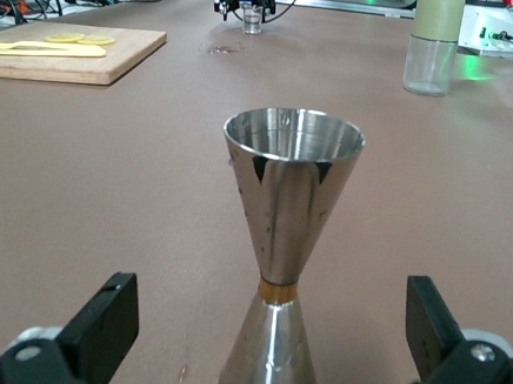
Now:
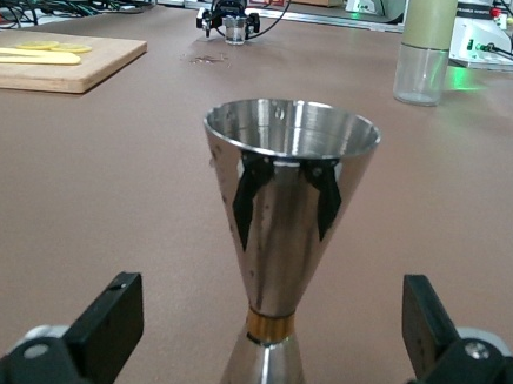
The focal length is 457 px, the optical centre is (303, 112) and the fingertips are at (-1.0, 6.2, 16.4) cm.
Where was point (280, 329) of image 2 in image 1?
[285, 294]
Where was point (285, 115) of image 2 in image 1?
[290, 121]
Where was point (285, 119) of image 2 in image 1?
[290, 124]
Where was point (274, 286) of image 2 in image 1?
[280, 259]
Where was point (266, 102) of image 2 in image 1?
[274, 111]
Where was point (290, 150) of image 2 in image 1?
[293, 151]
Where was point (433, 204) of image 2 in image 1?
[436, 193]
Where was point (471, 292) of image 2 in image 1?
[468, 276]
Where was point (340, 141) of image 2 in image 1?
[334, 143]
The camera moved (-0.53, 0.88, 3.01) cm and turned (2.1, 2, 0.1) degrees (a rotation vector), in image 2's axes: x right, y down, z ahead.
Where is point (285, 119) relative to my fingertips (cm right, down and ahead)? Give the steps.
Match in image 1: (290, 124)
Lens distortion: small
Without the rotation = (290, 124) rotated by (-2.1, -2, -0.1) degrees = (274, 141)
Shift in y = 141 − 119 = 22 px
Pixels from centre = 141 − 112 = 29 px
Depth = (focal length × move down − pixels from centre × move ahead) / shift = (457 × 0.88 − 29 × 3.01) / 22 = (402.16 − 87.29) / 22 = 314.87 / 22 = 14.3 cm
Right of the camera = (x − centre x) × depth / focal length = (285 − 303) × 14.3 / 457 = -0.6 cm
Down from the camera = (y − centre y) × depth / focal length = (119 − 112) × 14.3 / 457 = 0.2 cm
From the fingertips = (right, down, depth) − fingertips = (-0.6, 0.2, 14.3) − (-1.0, 6.2, 16.4) = (0.4, -6.0, -2.1) cm
Between the fingers? no
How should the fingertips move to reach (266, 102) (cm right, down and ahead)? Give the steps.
Match in image 1: (274, 111)
Lens distortion: small
Without the rotation = (274, 111) rotated by (-2.1, -2, -0.1) degrees = (258, 128)
Shift in y = 128 − 102 = 26 px
Pixels from centre = 128 − 112 = 16 px
Depth = (focal length × move down − pixels from centre × move ahead) / shift = (457 × 0.88 − 16 × 3.01) / 26 = (402.16 − 48.16) / 26 = 354 / 26 = 13.6 cm
Right of the camera = (x − centre x) × depth / focal length = (266 − 303) × 13.6 / 457 = -1.1 cm
Down from the camera = (y − centre y) × depth / focal length = (102 − 112) × 13.6 / 457 = -0.3 cm
From the fingertips = (right, down, depth) − fingertips = (-1.1, -0.3, 13.6) − (-1.0, 6.2, 16.4) = (-0.1, -6.5, -2.8) cm
Between the fingers? no
